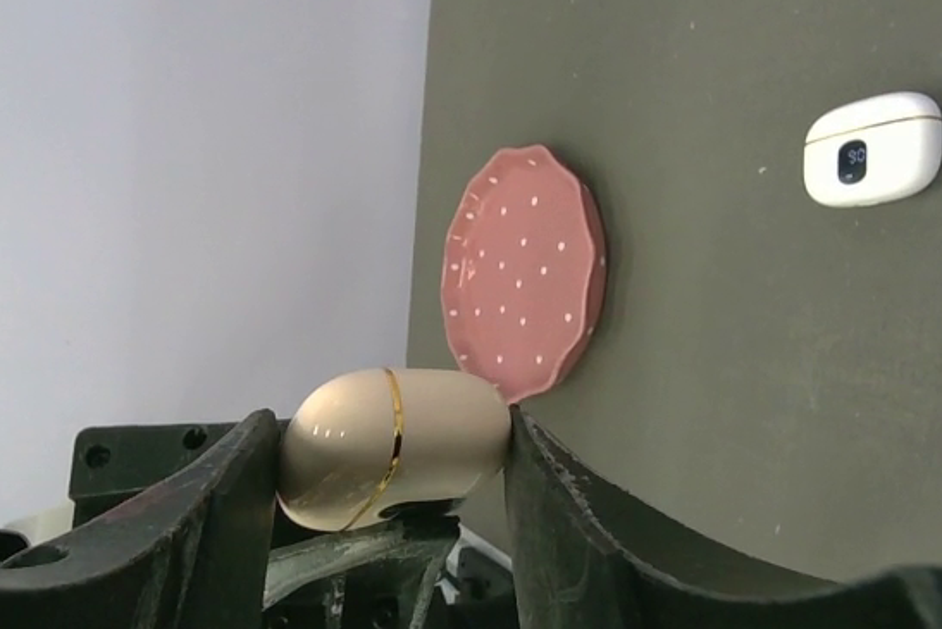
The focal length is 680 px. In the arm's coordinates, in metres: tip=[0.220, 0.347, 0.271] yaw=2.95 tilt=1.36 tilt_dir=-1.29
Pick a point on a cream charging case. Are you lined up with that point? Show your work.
Cream charging case: at (873, 149)
Where the gripper would land if lowered straight down: right of the image
Offset right in the image ≈ -0.012 m
Offset up in the image ≈ 0.121 m
Image right, in the arm's axes = (cos(yaw), sin(yaw)) = (cos(2.95), sin(2.95)) = (-0.982, 0.190)
Image up, in the arm's axes = (-sin(yaw), cos(yaw)) = (-0.190, -0.982)
Move = offset right * image right + offset up * image up = -0.012 * (-0.982, 0.190) + 0.121 * (-0.190, -0.982) = (-0.011, -0.121) m
New position = tip + move = (0.220, 0.347) + (-0.011, -0.121) = (0.209, 0.226) m
Length of the move = sqrt((-0.011)^2 + (-0.121)^2) = 0.121 m
Lined up (within 0.02 m)? 0.121 >= 0.02, so no
